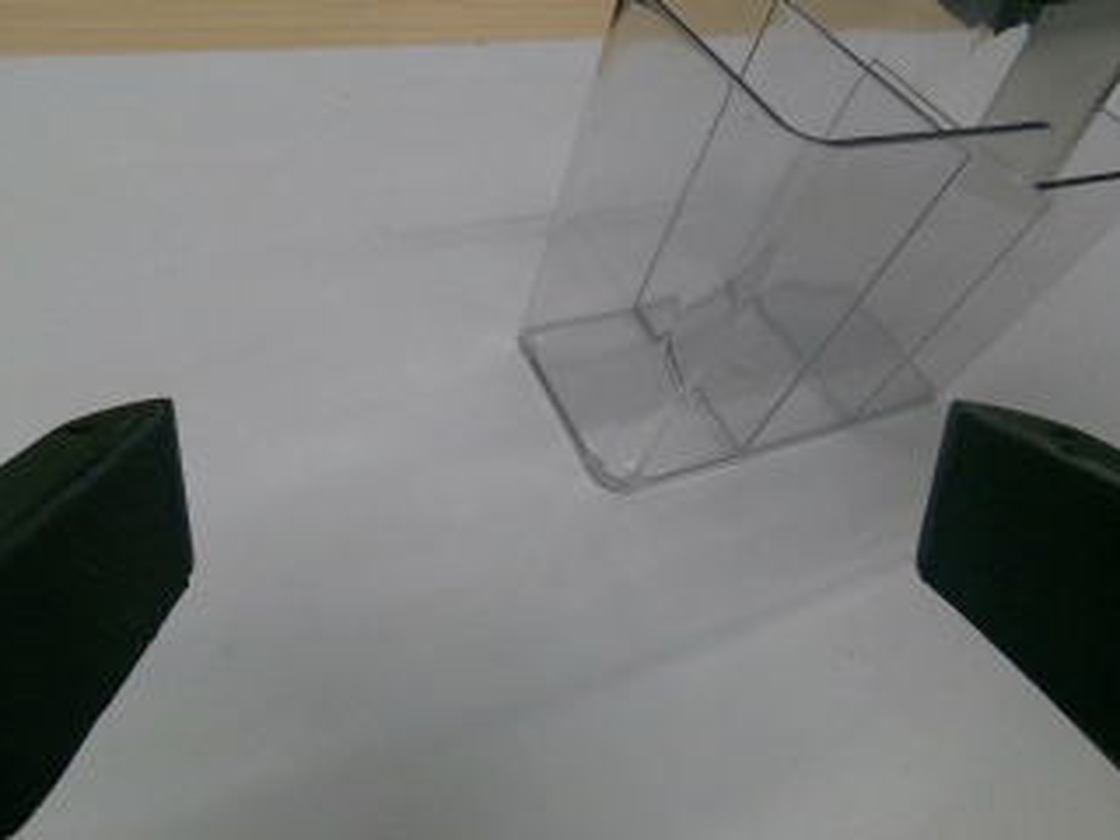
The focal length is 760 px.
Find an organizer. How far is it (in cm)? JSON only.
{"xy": [810, 236], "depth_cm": 13.4}
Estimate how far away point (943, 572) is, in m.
0.090
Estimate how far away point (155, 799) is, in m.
0.132
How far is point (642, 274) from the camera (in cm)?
15.8
